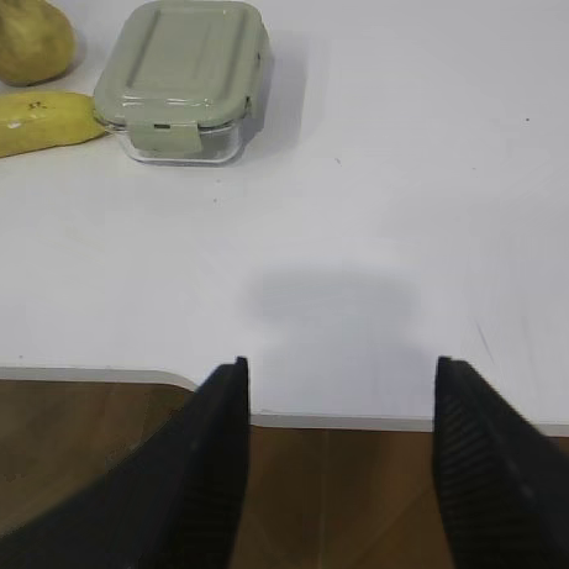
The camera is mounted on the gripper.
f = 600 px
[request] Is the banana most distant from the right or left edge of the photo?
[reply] right
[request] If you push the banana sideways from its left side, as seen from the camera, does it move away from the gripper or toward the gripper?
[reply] toward the gripper
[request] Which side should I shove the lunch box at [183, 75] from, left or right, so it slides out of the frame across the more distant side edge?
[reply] left
